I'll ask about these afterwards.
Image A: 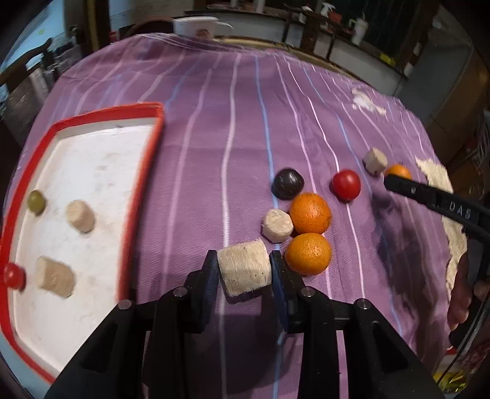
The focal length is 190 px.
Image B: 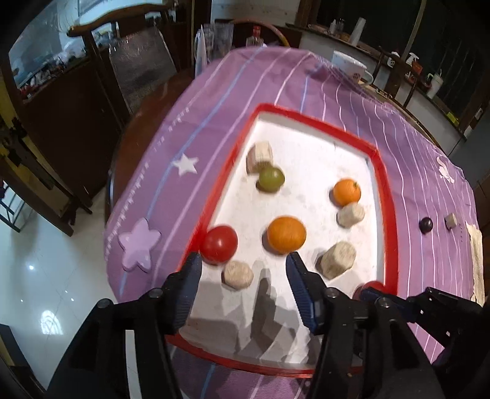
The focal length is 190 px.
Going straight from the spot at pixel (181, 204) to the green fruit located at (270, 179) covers 9.5 cm.
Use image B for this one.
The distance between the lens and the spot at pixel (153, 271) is 16.2 cm.
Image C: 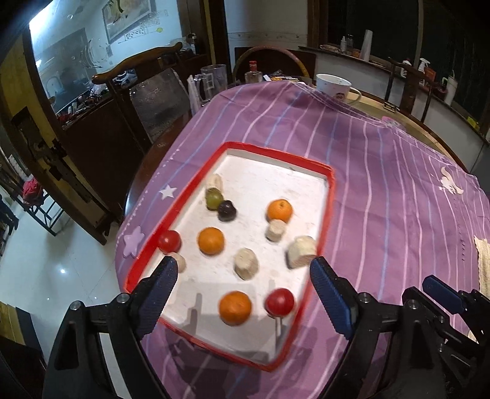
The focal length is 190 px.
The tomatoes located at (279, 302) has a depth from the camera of 17.7 cm.
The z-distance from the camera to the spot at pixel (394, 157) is 31.7 cm.
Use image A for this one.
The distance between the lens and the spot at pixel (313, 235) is 12.8 cm.
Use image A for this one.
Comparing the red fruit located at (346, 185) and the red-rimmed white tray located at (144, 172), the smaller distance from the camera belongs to the red-rimmed white tray.
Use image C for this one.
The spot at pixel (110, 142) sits 85.5 cm from the camera.
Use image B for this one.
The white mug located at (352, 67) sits 32.1 cm from the camera.
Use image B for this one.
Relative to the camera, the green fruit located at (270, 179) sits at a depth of 18.9 cm.
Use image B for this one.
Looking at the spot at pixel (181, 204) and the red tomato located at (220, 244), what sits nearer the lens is the red tomato located at (220, 244).
